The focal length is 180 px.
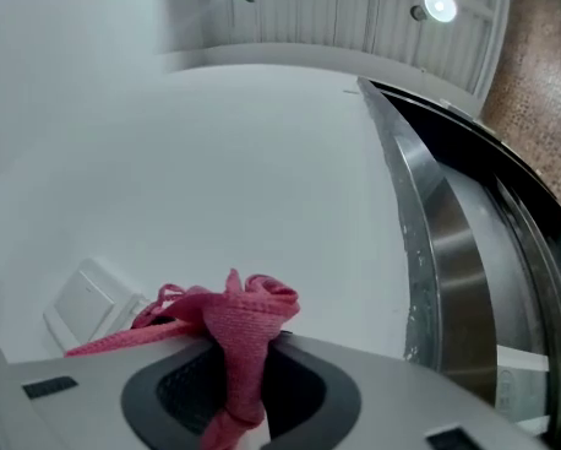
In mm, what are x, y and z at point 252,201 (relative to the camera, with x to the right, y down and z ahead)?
(-30, -26, 205)

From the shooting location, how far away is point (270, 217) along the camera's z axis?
19.1 centimetres

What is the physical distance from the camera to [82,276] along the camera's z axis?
112 mm

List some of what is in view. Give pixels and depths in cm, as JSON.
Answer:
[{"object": "white wall switch", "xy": [94, 302], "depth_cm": 10.0}, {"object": "red cloth", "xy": [243, 304], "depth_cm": 7.6}]

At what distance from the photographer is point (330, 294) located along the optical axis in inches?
5.71

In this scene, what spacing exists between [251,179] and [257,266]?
0.12m

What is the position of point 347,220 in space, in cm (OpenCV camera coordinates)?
(7.3, -0.6, 20.3)

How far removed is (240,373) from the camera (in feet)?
0.23

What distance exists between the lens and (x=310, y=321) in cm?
12.9

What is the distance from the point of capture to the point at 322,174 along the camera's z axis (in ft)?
0.83

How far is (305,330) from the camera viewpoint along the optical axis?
0.408 ft

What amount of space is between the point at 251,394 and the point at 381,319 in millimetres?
118

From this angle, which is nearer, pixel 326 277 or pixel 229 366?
pixel 229 366

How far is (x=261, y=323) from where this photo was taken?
7.9 centimetres

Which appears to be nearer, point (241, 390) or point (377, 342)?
point (241, 390)

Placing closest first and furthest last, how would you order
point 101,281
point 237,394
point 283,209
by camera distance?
point 237,394 → point 101,281 → point 283,209

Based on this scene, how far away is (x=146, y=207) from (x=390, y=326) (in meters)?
0.28

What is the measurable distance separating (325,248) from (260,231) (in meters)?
0.06
